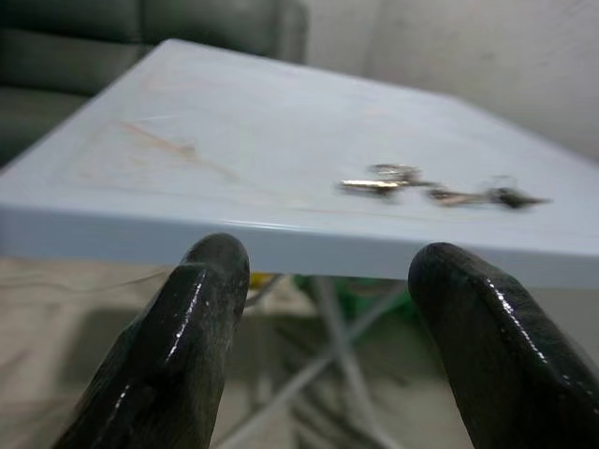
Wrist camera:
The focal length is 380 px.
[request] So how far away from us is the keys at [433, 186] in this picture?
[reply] ~15.4 in
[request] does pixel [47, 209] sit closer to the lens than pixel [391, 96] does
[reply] Yes
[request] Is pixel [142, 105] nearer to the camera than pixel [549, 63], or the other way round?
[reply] Pixel [142, 105]
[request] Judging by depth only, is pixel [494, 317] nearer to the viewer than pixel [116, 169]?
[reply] Yes
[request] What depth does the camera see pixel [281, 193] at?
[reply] ~12.2 in
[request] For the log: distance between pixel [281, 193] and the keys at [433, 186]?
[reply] ~6.8 in
